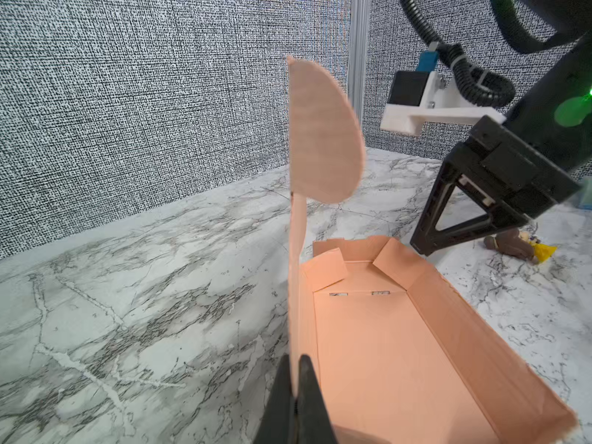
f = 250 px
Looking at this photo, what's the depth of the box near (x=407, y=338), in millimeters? 213 millimeters.
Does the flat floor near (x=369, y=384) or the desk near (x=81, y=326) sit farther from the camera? The desk.
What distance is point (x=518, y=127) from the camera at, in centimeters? 16.6 centimeters.
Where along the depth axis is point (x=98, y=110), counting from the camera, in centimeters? 43.0 centimeters.
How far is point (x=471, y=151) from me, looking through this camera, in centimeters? 18.3 centimeters.
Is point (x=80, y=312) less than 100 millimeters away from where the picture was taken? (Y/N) N.
